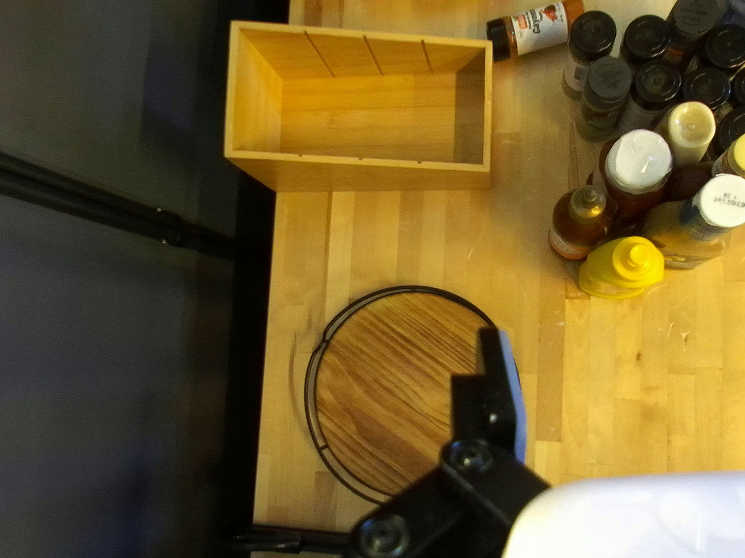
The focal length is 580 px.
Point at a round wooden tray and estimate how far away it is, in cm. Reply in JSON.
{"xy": [398, 342], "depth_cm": 65.4}
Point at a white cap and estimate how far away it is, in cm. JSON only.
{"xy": [640, 155], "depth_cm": 51.1}
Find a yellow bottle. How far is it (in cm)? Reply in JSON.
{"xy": [622, 268], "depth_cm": 51.7}
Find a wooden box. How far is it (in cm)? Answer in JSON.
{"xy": [358, 110], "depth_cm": 70.1}
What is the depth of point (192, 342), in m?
0.81
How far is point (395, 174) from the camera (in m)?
0.63
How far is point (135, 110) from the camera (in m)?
0.70
